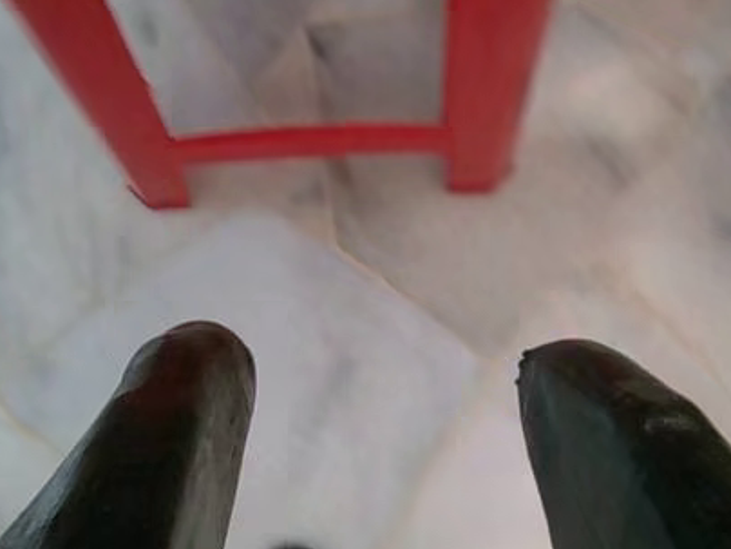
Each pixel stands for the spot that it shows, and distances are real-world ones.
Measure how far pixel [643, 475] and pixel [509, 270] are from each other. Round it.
About 59 cm
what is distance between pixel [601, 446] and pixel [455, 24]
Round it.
About 36 cm
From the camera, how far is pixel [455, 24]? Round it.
About 40 cm
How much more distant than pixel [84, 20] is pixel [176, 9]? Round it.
About 30 cm
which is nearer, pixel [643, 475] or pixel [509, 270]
Pixel [643, 475]
